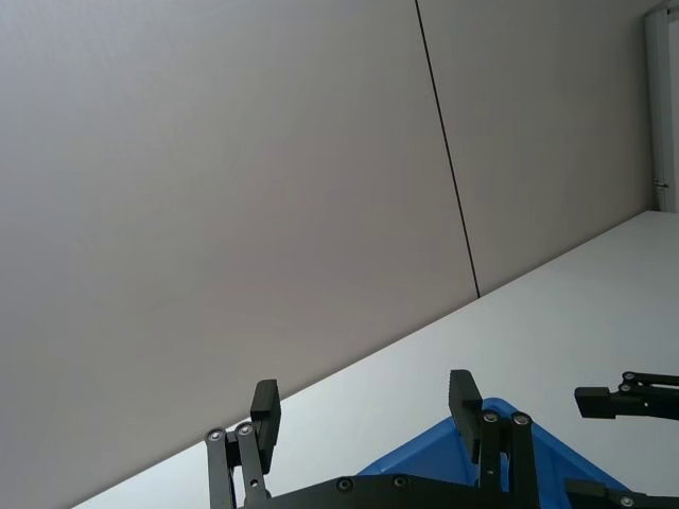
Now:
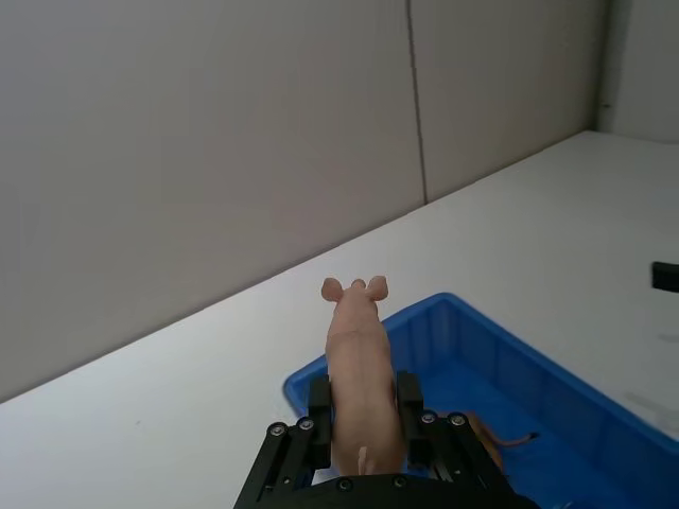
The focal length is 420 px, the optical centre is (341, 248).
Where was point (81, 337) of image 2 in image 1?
[143, 439]
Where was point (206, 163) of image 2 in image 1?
[260, 270]
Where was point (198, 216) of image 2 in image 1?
[253, 319]
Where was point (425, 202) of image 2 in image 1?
[478, 295]
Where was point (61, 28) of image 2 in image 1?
[143, 168]
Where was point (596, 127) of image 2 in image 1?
[658, 207]
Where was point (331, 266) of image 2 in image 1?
[382, 365]
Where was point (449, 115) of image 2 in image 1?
[494, 208]
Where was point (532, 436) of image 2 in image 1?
out of view
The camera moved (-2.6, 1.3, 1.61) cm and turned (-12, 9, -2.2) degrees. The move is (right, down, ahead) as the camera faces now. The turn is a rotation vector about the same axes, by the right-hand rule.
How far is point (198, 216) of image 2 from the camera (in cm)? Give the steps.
In image 1: (253, 319)
Lens distortion: small
Corrected for the turn = (253, 319) rotated by (12, -9, 2.2) degrees = (182, 227)
Shift in x = 182 - 198 = -16 px
Pixels from centre = 182 - 341 = -159 px
Depth = (focal length * move right - pixels from centre * move ahead) / shift = (420 * (-2.6) - (-159) * 1.61) / (-16) = (-1092 - (-255.99)) / (-16) = -836.01 / (-16) = 52.3 cm
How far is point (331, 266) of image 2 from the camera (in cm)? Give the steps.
In image 1: (382, 365)
Lens distortion: small
Corrected for the turn = (382, 365) rotated by (12, -9, 2.2) degrees = (313, 274)
Shift in x = 313 - 331 = -18 px
Pixels from centre = 313 - 341 = -28 px
Depth = (focal length * move right - pixels from centre * move ahead) / shift = (420 * (-2.6) - (-28) * 1.61) / (-18) = (-1092 - (-45.08)) / (-18) = -1046.92 / (-18) = 58.2 cm
